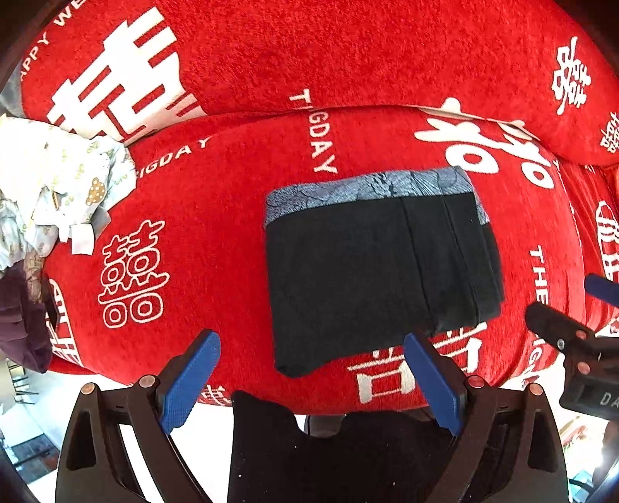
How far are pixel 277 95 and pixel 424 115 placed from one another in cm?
25.1

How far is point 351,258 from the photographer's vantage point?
9.38 inches

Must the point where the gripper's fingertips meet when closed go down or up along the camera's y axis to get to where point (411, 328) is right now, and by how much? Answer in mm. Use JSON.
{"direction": "down", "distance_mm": 36}

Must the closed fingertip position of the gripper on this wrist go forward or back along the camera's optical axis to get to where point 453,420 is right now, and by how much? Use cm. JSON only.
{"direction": "back", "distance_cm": 7.4}

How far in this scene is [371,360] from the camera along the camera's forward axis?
0.261 metres

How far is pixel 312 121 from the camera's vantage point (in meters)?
0.342

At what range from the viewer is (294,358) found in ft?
0.786

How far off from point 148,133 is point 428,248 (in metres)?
0.499

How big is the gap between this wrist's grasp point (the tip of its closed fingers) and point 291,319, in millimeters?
118

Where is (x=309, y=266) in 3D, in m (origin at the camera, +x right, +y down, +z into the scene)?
(0.001, 0.006, 0.244)

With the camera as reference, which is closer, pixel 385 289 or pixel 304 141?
pixel 385 289

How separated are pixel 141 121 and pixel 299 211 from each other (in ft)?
1.126

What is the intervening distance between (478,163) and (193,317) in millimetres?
495

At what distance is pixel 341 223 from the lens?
241mm

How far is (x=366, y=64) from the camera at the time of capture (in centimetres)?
23.5

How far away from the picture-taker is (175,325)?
0.942 feet

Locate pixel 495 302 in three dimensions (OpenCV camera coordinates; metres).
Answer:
(0.217, 0.049, 0.211)

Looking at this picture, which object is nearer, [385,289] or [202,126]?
[385,289]

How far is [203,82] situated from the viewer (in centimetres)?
25.2

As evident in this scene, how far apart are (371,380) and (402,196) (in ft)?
0.717

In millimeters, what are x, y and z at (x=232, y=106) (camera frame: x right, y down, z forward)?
(-127, -255, 321)

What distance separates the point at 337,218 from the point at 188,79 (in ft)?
0.993

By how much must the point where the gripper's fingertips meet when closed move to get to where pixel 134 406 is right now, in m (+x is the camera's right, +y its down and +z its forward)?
(-0.058, 0.014, -0.079)

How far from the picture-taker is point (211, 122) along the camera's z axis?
0.338 m
